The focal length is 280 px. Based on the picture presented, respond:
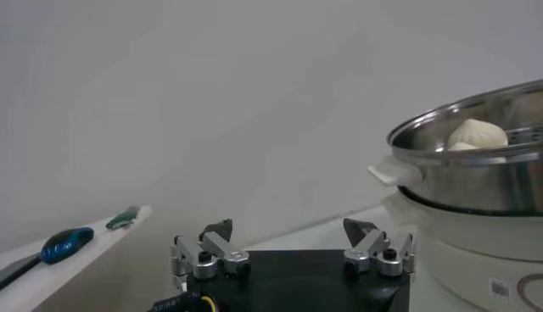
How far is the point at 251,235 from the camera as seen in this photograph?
0.72 meters

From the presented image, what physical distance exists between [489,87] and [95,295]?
1110 millimetres

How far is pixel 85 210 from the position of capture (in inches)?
26.69

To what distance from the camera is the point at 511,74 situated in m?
0.62

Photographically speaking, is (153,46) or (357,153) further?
(357,153)

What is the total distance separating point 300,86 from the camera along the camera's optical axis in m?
0.64

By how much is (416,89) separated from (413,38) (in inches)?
4.40

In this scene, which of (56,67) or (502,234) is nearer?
(502,234)

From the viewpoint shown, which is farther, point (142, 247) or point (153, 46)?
point (142, 247)

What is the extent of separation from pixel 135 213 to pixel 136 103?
0.24 meters

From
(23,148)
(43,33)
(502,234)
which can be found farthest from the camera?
(23,148)

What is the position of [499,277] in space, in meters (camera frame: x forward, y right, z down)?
(0.305, 0.249, 0.131)

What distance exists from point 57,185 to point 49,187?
0.77 inches

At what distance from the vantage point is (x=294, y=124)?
655 mm

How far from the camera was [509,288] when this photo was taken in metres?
0.30

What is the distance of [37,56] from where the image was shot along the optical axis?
0.60 meters

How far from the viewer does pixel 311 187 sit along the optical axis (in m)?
0.69

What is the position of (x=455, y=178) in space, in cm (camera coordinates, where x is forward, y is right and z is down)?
(29.7, 19.5, 2.1)

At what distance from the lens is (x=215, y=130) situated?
650 mm

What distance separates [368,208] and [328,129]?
22.8 centimetres

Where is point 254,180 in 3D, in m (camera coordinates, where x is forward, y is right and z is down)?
(0.683, -0.049, 0.052)

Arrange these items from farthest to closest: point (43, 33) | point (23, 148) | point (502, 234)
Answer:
point (23, 148) → point (43, 33) → point (502, 234)

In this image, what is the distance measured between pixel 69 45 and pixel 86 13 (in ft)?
0.25
